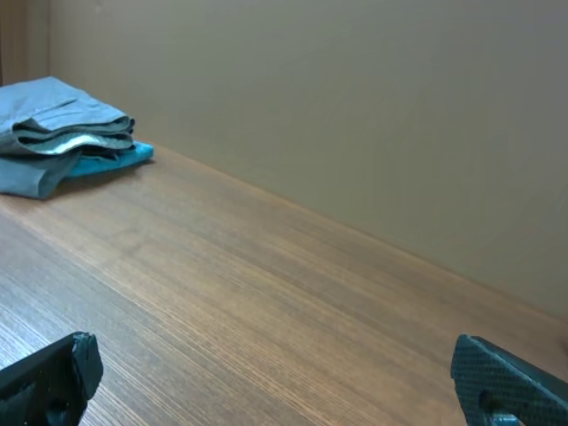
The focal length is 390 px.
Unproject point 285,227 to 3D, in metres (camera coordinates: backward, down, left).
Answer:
(-0.598, 0.023, -0.003)

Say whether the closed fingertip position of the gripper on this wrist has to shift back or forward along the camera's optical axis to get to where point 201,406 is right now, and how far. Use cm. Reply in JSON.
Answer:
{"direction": "forward", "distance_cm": 19.5}

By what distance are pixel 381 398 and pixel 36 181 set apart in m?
0.48

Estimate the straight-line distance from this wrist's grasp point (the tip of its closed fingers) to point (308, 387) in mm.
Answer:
264

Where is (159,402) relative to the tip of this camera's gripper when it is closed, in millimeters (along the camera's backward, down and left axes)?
(-189, 107, 91)

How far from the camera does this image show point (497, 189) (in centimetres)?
54.3

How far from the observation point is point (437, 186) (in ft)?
1.90

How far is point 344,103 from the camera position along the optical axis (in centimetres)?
60.7

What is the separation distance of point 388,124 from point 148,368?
46.6 centimetres

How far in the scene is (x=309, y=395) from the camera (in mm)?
323

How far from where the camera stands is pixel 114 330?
0.34m

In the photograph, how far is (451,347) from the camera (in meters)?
0.43

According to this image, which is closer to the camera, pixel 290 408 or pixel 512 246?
pixel 290 408

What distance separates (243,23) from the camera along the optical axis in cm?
64.8

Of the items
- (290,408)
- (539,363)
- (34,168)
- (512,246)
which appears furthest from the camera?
(512,246)

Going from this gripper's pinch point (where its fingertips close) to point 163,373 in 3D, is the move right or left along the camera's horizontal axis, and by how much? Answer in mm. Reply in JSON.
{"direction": "left", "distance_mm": 95}

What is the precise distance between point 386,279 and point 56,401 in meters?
0.49

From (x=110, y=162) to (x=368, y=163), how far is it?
0.42 metres

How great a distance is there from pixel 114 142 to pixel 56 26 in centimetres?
47.5

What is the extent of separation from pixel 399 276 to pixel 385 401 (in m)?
0.23

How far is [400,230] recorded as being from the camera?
0.62 m

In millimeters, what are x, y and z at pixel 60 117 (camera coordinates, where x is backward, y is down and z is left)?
(-560, -142, 332)

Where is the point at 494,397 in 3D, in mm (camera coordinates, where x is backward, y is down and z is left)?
(-80, 38, -44)

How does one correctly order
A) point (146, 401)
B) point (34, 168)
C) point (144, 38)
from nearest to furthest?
point (146, 401) < point (34, 168) < point (144, 38)

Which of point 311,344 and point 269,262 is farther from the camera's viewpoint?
point 269,262

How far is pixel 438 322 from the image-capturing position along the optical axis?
0.47 metres

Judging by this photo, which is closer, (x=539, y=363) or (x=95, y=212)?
(x=539, y=363)
